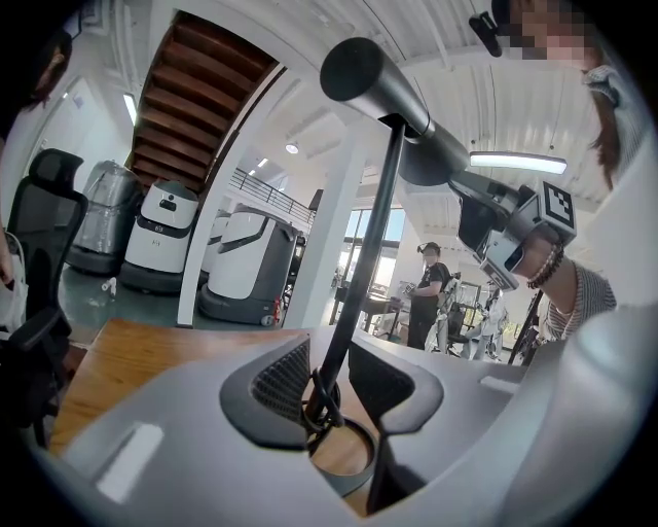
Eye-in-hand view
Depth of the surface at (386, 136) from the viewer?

162.9 centimetres

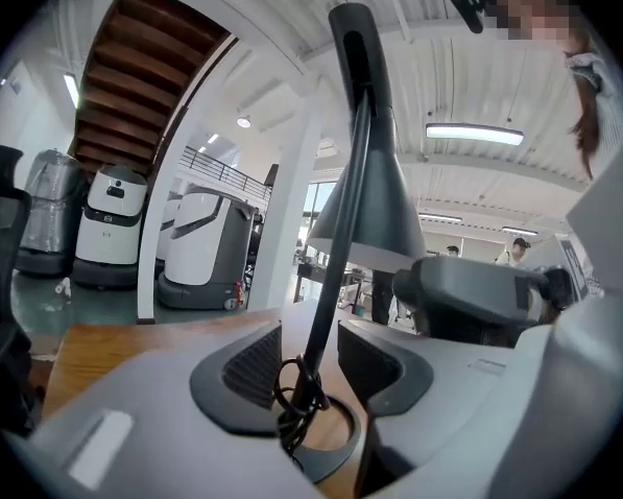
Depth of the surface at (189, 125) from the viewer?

67.9 centimetres

